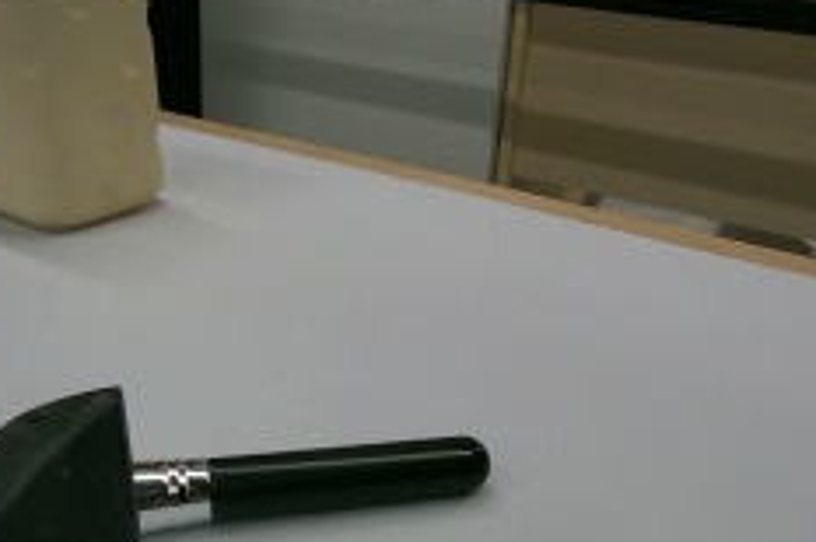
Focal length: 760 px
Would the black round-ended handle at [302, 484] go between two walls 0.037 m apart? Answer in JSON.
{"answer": true}

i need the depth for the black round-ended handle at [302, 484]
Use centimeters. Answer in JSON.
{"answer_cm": 20.6}

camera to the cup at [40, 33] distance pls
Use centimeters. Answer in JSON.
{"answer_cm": 32.5}

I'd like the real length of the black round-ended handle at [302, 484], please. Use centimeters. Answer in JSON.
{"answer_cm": 7.7}

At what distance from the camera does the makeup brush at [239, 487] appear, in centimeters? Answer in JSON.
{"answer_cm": 20.2}

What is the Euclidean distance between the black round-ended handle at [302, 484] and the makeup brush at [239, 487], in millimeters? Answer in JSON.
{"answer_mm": 17}

